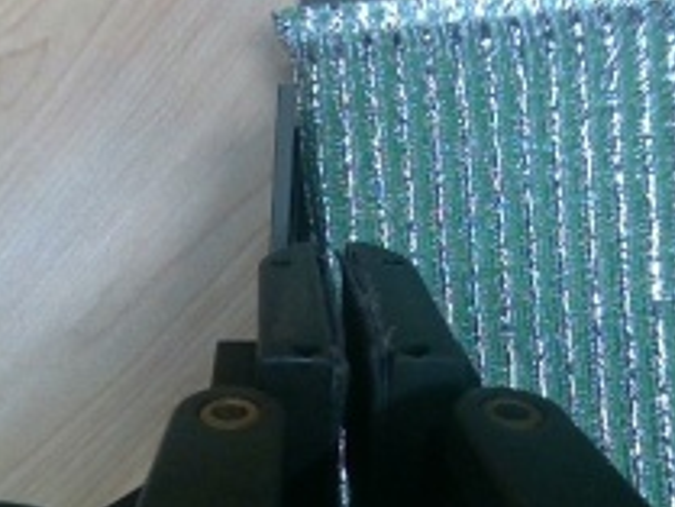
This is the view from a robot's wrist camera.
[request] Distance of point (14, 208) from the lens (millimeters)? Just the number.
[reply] 169
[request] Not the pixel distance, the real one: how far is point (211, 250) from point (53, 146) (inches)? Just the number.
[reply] 1.9
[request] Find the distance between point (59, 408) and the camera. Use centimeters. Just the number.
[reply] 16.7
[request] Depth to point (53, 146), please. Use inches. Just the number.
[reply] 6.7
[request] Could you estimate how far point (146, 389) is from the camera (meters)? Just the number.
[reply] 0.167
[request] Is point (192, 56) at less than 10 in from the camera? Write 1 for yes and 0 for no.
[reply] 1
